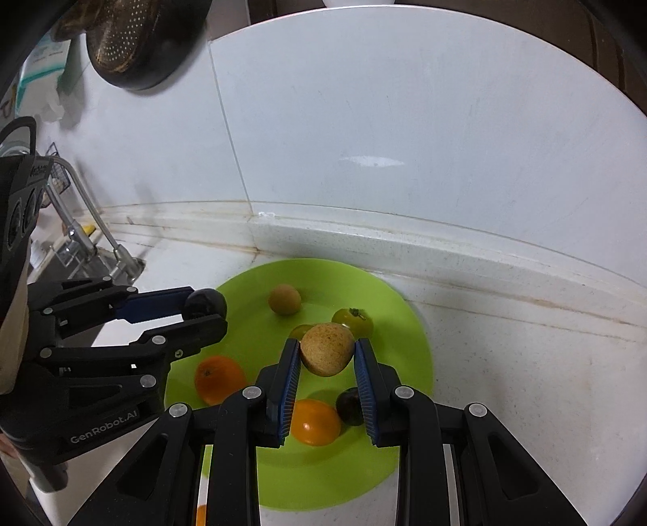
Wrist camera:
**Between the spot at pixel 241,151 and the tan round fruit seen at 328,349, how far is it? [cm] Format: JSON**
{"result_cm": 20.6}

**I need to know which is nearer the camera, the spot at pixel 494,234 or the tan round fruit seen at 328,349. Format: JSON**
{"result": "tan round fruit seen at 328,349"}

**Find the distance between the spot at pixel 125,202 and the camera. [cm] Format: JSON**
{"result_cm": 34.3}

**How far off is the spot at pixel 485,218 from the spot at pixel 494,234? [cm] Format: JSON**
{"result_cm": 2.0}

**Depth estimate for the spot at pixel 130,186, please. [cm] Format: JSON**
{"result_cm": 30.5}

